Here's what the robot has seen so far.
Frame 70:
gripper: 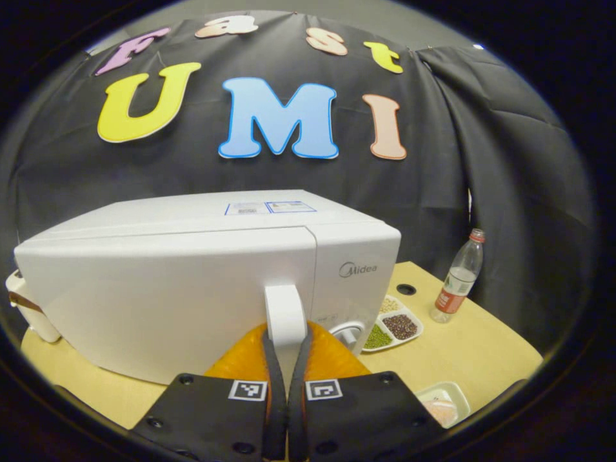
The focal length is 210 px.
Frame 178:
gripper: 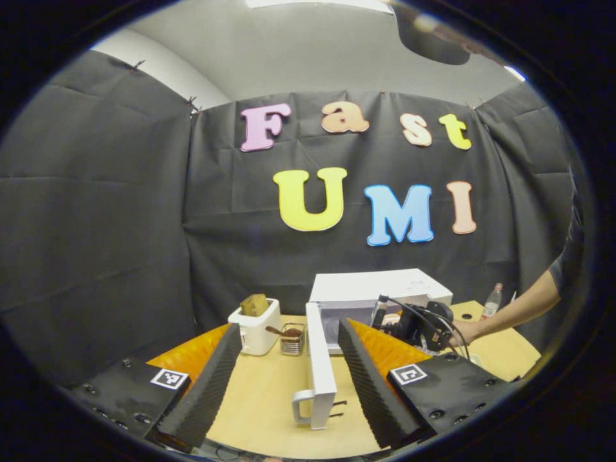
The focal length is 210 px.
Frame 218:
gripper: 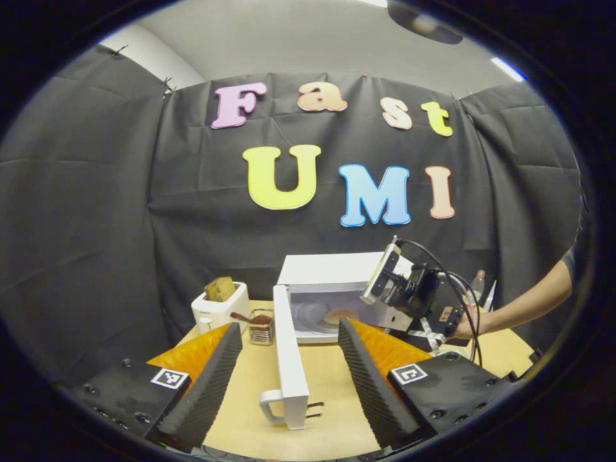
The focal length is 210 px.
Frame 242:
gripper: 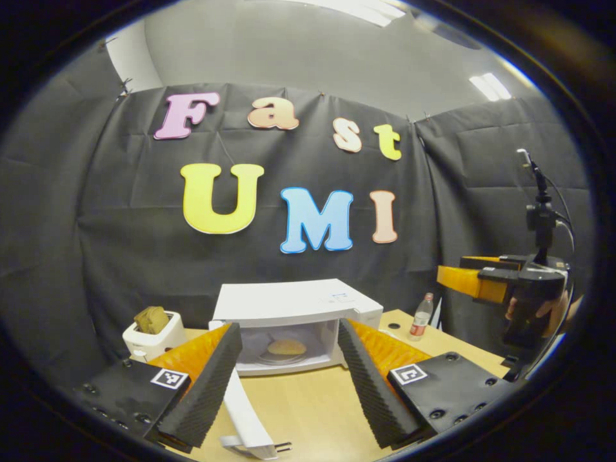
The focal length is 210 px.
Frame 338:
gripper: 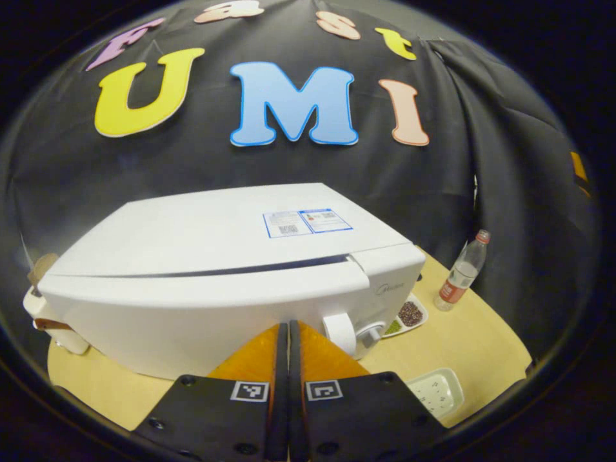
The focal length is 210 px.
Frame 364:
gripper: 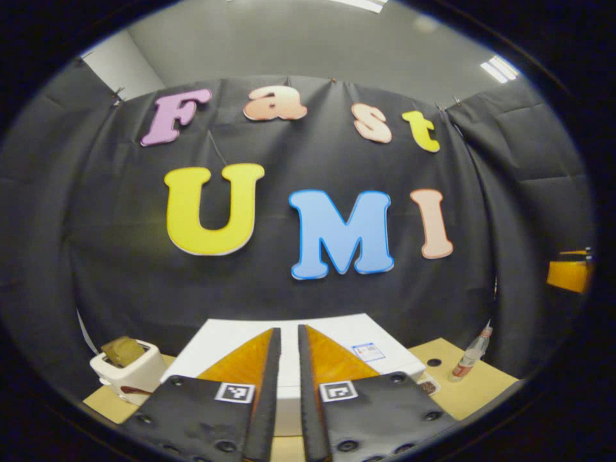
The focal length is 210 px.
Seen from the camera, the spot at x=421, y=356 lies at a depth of 53.8 cm.
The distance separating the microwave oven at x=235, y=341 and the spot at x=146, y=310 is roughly 39.3 cm.
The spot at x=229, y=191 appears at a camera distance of 59.4 cm.
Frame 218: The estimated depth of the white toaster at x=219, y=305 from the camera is 54.1 cm.
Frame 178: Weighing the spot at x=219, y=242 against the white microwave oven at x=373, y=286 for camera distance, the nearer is the white microwave oven at x=373, y=286.
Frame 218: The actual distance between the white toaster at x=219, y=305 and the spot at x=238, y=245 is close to 37.0 cm.
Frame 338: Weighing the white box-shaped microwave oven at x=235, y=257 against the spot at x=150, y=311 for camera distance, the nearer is the spot at x=150, y=311.
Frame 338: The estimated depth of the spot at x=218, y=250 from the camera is 16.5 cm.
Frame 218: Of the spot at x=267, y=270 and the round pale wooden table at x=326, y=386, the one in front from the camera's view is the round pale wooden table at x=326, y=386.
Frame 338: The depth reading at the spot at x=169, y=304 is 10.9 cm.
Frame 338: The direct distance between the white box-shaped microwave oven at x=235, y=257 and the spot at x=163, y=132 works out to 46.1 cm.
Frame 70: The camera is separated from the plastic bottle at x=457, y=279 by 31.5 cm.
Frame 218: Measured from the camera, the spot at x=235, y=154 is 83.2 cm away.
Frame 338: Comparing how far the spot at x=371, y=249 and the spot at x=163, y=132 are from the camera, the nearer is the spot at x=371, y=249.
